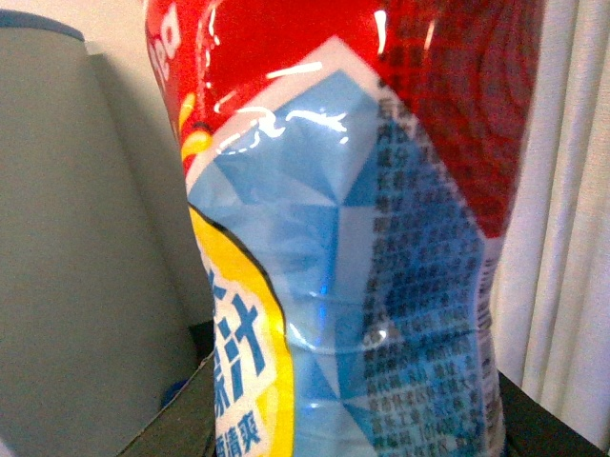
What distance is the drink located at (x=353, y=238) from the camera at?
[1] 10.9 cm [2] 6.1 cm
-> [2]
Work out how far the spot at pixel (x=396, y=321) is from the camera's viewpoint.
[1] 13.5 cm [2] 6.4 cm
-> [2]
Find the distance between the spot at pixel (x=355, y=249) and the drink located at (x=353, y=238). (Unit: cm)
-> 0.2 cm
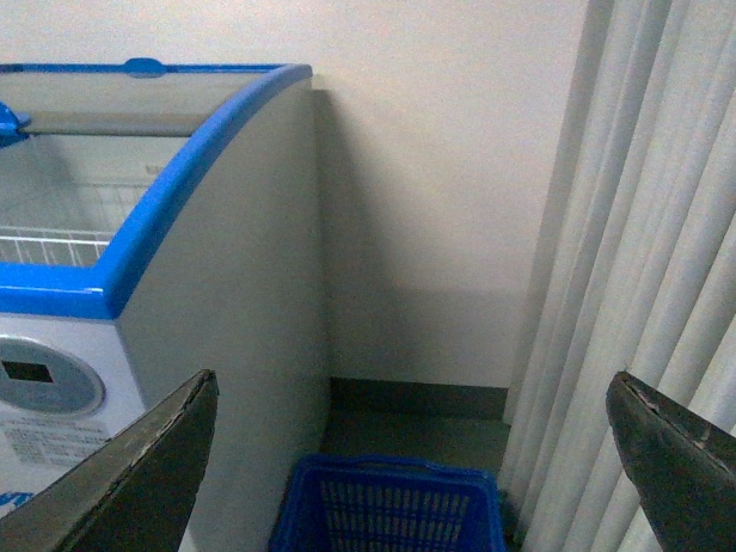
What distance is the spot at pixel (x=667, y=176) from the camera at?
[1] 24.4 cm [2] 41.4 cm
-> [2]
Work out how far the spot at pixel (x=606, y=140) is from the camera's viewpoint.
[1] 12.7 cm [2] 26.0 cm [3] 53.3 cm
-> [3]
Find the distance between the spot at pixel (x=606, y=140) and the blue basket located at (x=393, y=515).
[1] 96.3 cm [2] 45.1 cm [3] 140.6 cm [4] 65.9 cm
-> [4]
